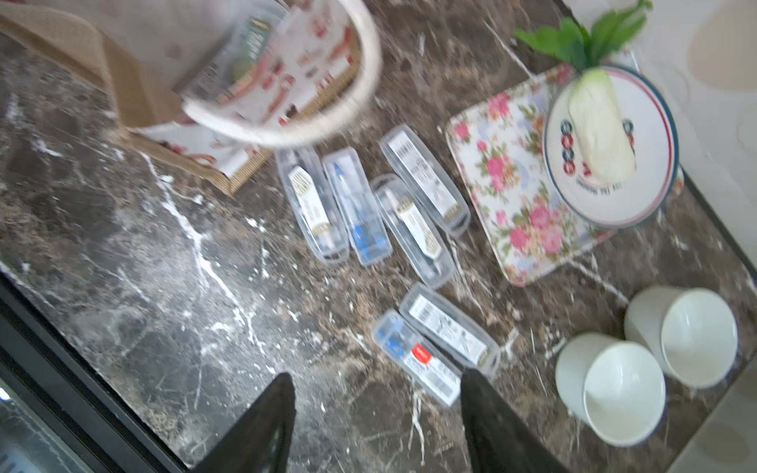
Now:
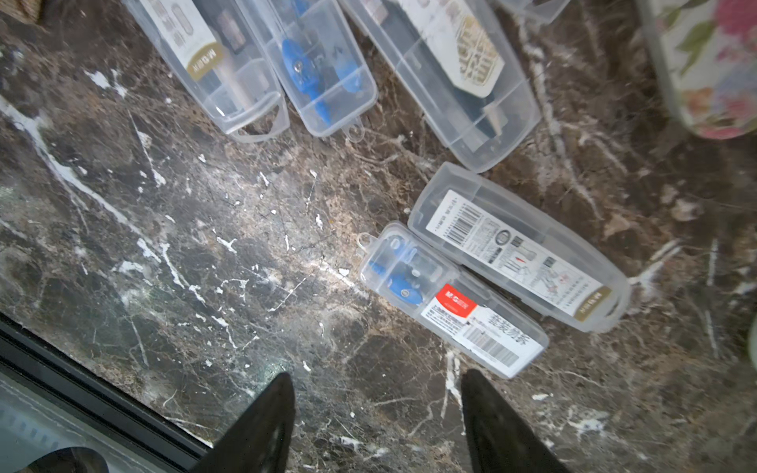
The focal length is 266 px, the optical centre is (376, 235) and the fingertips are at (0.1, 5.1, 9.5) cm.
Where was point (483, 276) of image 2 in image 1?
[434, 341]
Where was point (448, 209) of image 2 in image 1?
[419, 304]
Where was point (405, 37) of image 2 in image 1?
[405, 232]
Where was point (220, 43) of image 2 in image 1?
[328, 222]
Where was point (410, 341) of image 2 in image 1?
[393, 386]
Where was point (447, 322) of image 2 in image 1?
[417, 367]
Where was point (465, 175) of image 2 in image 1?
[426, 289]
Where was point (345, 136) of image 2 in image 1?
[372, 265]
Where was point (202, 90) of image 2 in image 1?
[313, 238]
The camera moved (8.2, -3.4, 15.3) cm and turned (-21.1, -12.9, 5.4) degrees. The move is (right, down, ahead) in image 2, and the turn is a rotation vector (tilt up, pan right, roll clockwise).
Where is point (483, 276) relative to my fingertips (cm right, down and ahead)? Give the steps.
In image 1: (434, 341)
Lens distortion: small, but non-square pixels can throw off triangulation
Estimated depth ≈ 16.1 cm
Right of the camera ≈ 6.4 cm
Down from the camera ≈ 2.3 cm
From the fingertips = (right, down, depth) - fingertips = (6.4, 2.3, 16.1) - (0.1, 5.1, 9.5) = (6.3, -2.8, 6.6) cm
Is that point where the fingertips would close? no
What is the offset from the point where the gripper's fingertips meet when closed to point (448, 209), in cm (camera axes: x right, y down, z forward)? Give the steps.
In image 1: (419, 304)
Lens distortion: small
Corrected for the turn = (419, 304) rotated by (21.1, 12.9, -5.4) degrees = (485, 198)
Shift in x = 485 - 448 = 37 px
Pixels from centre = 485 - 376 = 109 px
Depth = (focal length × move right - pixels from centre × move ahead) / shift = (266 × 8.2 - 109 × 15.3) / 37 = (2181.2 - 1667.7) / 37 = 513.5 / 37 = 13.9 cm
Right of the camera ≈ 3.7 cm
Down from the camera ≈ -1.2 cm
From the fingertips = (right, down, depth) - fingertips = (3.7, -1.2, 13.9) - (0.1, 5.1, 9.5) = (3.6, -6.3, 4.4) cm
Is that point where the fingertips would close? no
